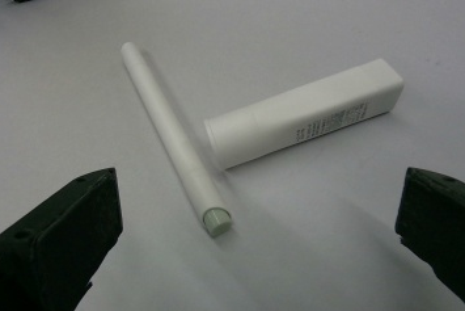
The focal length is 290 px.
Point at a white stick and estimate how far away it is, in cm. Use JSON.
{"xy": [203, 196], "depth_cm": 12.1}
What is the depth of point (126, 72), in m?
0.192
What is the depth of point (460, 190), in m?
0.067
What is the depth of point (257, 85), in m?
0.163
